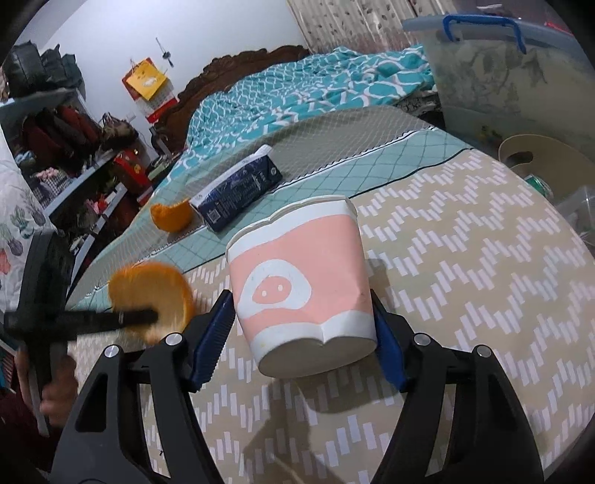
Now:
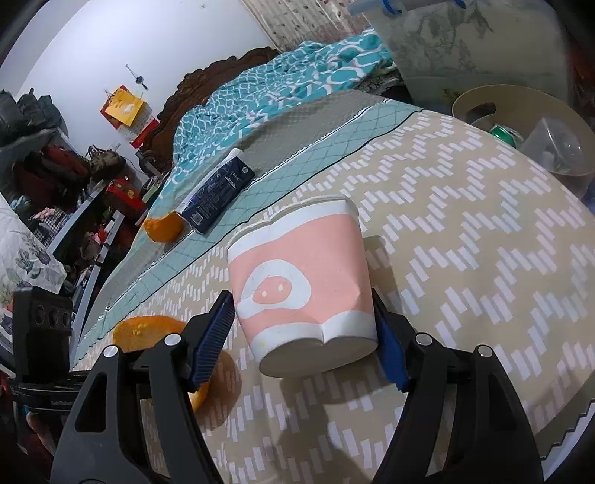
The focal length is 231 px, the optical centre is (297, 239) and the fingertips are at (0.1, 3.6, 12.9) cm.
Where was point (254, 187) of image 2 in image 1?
[282, 193]
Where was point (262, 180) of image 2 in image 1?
[291, 186]
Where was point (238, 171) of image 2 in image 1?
[266, 171]
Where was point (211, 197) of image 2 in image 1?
[233, 194]
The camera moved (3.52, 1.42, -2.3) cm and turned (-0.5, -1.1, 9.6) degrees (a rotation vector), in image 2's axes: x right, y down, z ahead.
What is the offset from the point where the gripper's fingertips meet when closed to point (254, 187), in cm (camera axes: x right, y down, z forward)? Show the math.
Same point in image 1: (282, 193)
Lens distortion: small
Without the rotation = (282, 193) rotated by (0.5, 1.1, -9.6) degrees = (279, 194)
Parallax in x = 279 - 254 = 25 px
Pixels from centre = 279 - 297 = -18 px
Depth = (focal length * move right - pixels from centre * move ahead) / parallax = (231 * 3.52 - (-18) * (-2.3)) / 25 = (813.12 - 41.4) / 25 = 771.72 / 25 = 30.9 cm
Right of the camera ≈ -5.9 cm
Down from the camera ≈ -7.2 cm
From the fingertips = (right, down, depth) - fingertips = (-5.9, -7.2, 30.9) - (0.1, 3.6, 12.9) = (-6.0, -10.8, 18.0) cm
Between the fingers? no
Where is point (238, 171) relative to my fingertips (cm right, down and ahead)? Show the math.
Same point in image 1: (266, 171)
Lens distortion: too large to triangulate
Depth ≈ 31.8 cm
Right of the camera ≈ -8.6 cm
Down from the camera ≈ -9.9 cm
From the fingertips = (right, down, depth) - fingertips = (-8.6, -9.9, 31.8) - (0.1, 3.6, 12.9) = (-8.7, -13.5, 18.9) cm
Between the fingers? no
